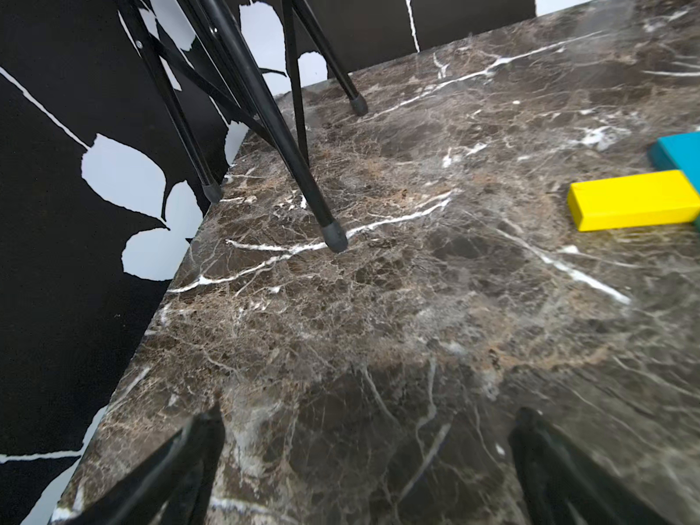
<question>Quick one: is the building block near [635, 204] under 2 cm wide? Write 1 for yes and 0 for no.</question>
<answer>0</answer>
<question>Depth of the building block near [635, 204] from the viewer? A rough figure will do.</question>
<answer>About 18 cm.</answer>
